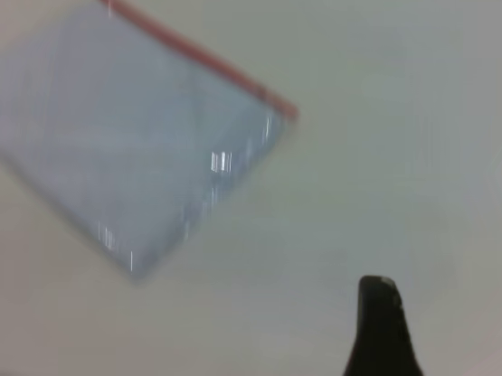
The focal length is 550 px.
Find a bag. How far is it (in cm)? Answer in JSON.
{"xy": [137, 123], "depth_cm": 60.0}
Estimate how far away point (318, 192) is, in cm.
56.1
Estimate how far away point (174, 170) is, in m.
0.569
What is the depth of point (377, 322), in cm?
10.2
